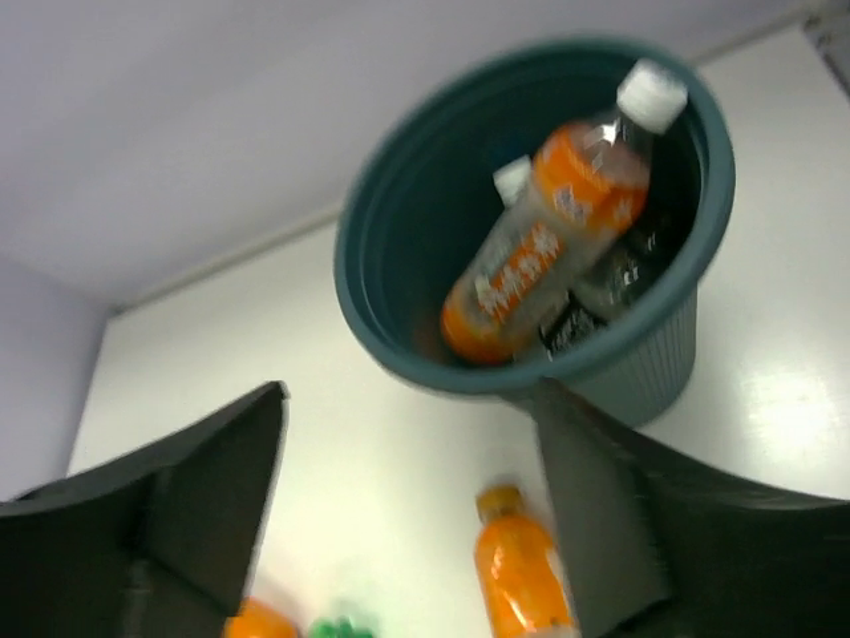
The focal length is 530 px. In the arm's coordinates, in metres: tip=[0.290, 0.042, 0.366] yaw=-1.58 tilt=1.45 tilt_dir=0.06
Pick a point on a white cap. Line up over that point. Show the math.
White cap: pixel (651, 96)
Spot straight below the gripper: (642, 550)
Offset right in the image ≈ 0.089 m
Offset up in the image ≈ 0.146 m
Image right, in the arm's axes = (cos(yaw), sin(yaw)) = (cos(-1.58), sin(-1.58)) = (-0.009, -1.000)
Image up, in the arm's axes = (-sin(yaw), cos(yaw)) = (1.000, -0.009)
Move = offset right * image right + offset up * image up = 0.089 * (-0.009, -1.000) + 0.146 * (1.000, -0.009) = (0.145, -0.090) m
Target = tip + move = (0.290, 0.042) + (0.145, -0.090) = (0.435, -0.048) m
Length of the move = sqrt(0.145^2 + (-0.090)^2) = 0.171 m
Lined up before moving (within 0.02 m)? 0.171 >= 0.02, so no
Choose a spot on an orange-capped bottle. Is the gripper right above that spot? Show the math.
Orange-capped bottle: pixel (518, 561)
Spot straight below the gripper: (642, 550)
Offset right in the image ≈ -0.081 m
Offset up in the image ≈ -0.008 m
Image right, in the arm's axes = (cos(yaw), sin(yaw)) = (cos(-1.58), sin(-1.58)) = (-0.009, -1.000)
Image up, in the arm's axes = (-sin(yaw), cos(yaw)) = (1.000, -0.009)
Move = offset right * image right + offset up * image up = -0.081 * (-0.009, -1.000) + (-0.008) * (1.000, -0.009) = (-0.007, 0.081) m
Target = tip + move = (0.290, 0.042) + (-0.007, 0.081) = (0.283, 0.123) m
Length of the move = sqrt((-0.007)^2 + 0.081^2) = 0.081 m
Lined up (within 0.02 m)? 0.081 >= 0.02, so no
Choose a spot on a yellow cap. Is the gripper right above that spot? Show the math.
Yellow cap: pixel (497, 499)
Spot straight below the gripper: (642, 550)
Offset right in the image ≈ -0.098 m
Offset up in the image ≈ 0.043 m
Image right, in the arm's axes = (cos(yaw), sin(yaw)) = (cos(-1.58), sin(-1.58)) = (-0.009, -1.000)
Image up, in the arm's axes = (-sin(yaw), cos(yaw)) = (1.000, -0.009)
Move = offset right * image right + offset up * image up = -0.098 * (-0.009, -1.000) + 0.043 * (1.000, -0.009) = (0.044, 0.098) m
Target = tip + move = (0.290, 0.042) + (0.044, 0.098) = (0.334, 0.140) m
Length of the move = sqrt(0.044^2 + 0.098^2) = 0.107 m
Lined up (within 0.02 m)? 0.107 >= 0.02, so no
